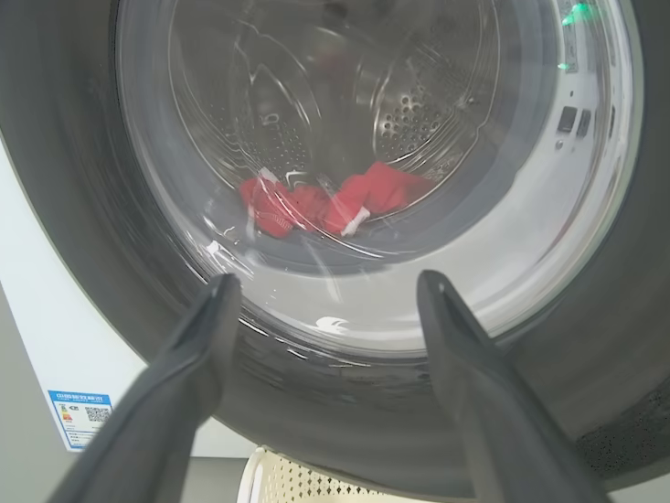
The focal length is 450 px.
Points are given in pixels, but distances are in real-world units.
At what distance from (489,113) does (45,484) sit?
0.641 m

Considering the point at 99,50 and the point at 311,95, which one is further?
the point at 311,95

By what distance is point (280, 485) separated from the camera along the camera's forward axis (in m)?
0.496

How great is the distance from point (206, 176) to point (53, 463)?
438 mm

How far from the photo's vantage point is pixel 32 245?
14.67 inches

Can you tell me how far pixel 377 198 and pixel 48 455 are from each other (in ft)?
1.739

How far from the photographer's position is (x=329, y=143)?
1.370 feet

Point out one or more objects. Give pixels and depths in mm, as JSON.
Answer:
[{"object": "red clothes", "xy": [327, 200], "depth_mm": 439}, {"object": "washing machine", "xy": [8, 260], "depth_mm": 380}]

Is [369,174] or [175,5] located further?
[369,174]

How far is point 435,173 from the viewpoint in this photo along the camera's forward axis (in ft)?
1.364

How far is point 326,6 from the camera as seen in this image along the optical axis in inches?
13.70

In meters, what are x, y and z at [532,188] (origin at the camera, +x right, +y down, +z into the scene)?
(0.170, -0.053, 0.383)

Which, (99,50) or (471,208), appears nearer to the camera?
(99,50)

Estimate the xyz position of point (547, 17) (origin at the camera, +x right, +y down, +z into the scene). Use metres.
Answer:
(0.153, -0.168, 0.314)

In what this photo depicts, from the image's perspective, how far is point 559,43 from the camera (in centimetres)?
32.2

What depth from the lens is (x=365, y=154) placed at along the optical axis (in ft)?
1.385

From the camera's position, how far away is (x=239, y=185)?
0.420 m

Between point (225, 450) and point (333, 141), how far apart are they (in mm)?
386
